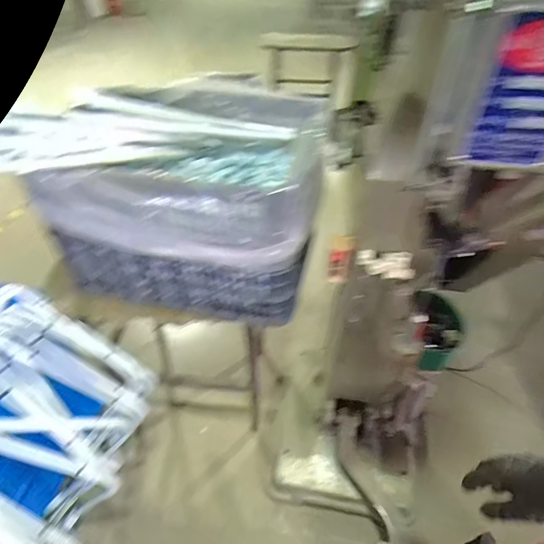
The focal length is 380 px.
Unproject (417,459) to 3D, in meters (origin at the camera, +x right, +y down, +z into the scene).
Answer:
(0.515, 0.660, 1.353)

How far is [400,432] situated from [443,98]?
1.157 meters

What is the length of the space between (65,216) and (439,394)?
1.451 meters

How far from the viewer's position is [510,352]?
1644mm

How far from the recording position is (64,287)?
1.098 metres

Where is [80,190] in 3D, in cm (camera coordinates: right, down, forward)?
(-35.5, -15.1, 70.9)

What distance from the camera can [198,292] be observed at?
92.1 cm

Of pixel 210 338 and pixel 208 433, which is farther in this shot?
pixel 210 338

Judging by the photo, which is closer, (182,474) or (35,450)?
(35,450)

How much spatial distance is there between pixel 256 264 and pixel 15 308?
0.655m

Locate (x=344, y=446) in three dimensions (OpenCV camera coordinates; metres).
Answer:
(0.236, 0.571, 1.257)

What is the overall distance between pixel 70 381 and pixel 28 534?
0.310 metres

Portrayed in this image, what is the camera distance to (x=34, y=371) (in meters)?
0.909

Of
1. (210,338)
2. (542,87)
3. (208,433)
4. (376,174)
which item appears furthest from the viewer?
(210,338)

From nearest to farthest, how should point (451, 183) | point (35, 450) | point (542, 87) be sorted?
point (542, 87) < point (451, 183) < point (35, 450)

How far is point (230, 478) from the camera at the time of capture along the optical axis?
131.3 cm

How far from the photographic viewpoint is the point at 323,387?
147.8 centimetres

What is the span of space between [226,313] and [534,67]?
792 millimetres

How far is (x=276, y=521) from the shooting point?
122.7cm

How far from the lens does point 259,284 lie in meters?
0.854

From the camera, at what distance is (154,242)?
0.786 metres

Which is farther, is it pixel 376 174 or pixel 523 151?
pixel 376 174

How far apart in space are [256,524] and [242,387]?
0.433m
